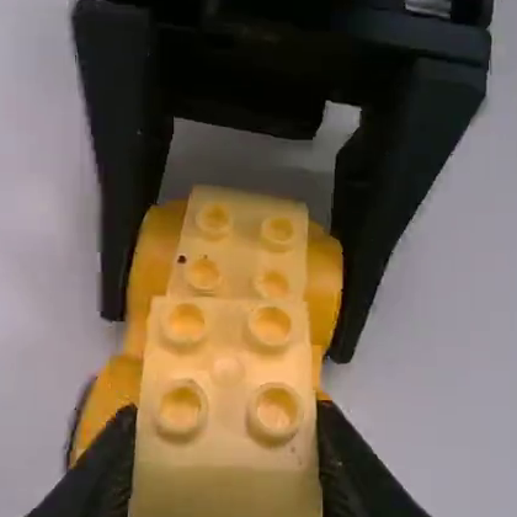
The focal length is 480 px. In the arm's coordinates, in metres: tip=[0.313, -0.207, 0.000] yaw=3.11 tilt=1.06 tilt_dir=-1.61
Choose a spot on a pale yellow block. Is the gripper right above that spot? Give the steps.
Pale yellow block: pixel (228, 500)
Where the gripper would land: (227, 431)
Error right in the picture ≈ -0.001 m
Error up in the picture ≈ -0.014 m
Picture right, in the arm's axes = (cos(yaw), sin(yaw)) = (cos(3.11), sin(3.11)) = (-1.000, 0.032)
Picture up, in the arm's axes = (-sin(yaw), cos(yaw)) = (-0.032, -1.000)
Move = error right × picture right + error up × picture up = -0.001 × (-1.000, 0.032) + (-0.014) × (-0.032, -1.000) = (0.001, 0.014) m
Target = tip + move = (0.313, -0.207) + (0.001, 0.014) = (0.314, -0.193) m
Length of the move = √(0.001² + 0.014²) = 0.014 m
Lined up (within 0.02 m)? 0.014 < 0.02, so yes
